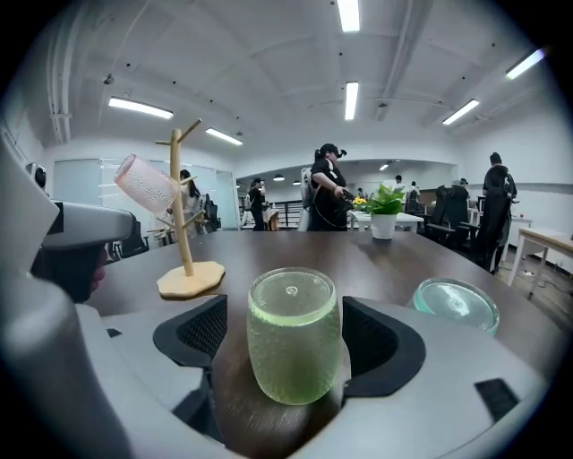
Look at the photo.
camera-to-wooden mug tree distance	0.25 meters
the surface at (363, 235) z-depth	0.55 meters
